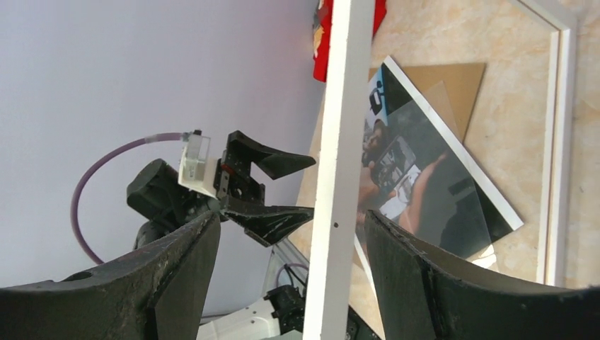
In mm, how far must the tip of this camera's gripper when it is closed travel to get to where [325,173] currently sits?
52

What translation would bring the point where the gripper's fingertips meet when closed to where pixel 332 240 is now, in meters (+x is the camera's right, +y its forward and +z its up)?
(0.024, 0.041, -0.022)

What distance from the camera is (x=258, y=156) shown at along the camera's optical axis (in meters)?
0.439

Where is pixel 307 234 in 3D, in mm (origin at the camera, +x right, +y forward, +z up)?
(19, 808, -165)

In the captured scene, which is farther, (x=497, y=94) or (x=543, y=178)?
(x=497, y=94)

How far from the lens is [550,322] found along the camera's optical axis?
0.148ft

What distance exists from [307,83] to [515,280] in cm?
82.2

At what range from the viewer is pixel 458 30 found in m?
0.494

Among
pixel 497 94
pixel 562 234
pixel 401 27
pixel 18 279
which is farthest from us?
pixel 18 279

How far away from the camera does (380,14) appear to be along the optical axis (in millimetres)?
638

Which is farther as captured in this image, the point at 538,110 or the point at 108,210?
the point at 108,210

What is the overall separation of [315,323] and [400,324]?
0.107 m

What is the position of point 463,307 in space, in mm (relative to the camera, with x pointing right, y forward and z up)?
(34, 62, -28)

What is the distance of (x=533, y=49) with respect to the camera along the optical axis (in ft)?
1.306

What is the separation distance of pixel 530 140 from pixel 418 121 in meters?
0.179

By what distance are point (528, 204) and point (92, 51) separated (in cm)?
78.7

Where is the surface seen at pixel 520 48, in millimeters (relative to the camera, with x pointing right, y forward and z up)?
(300, 412, 168)

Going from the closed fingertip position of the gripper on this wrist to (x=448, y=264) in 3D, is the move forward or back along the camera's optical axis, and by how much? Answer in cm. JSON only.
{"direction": "back", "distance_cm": 6.6}

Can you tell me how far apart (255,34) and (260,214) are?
1.783 ft

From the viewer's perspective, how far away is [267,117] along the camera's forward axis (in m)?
0.820

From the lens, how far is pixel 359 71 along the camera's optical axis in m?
0.194

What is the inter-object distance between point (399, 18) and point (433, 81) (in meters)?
0.174

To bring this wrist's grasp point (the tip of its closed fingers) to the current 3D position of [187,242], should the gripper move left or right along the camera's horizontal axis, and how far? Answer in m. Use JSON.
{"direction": "left", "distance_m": 0.035}

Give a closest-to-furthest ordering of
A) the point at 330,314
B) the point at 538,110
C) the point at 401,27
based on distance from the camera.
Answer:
1. the point at 330,314
2. the point at 538,110
3. the point at 401,27

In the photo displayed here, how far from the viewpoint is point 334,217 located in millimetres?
190

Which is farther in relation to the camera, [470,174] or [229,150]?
[470,174]

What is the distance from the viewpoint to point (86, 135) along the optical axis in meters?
0.636
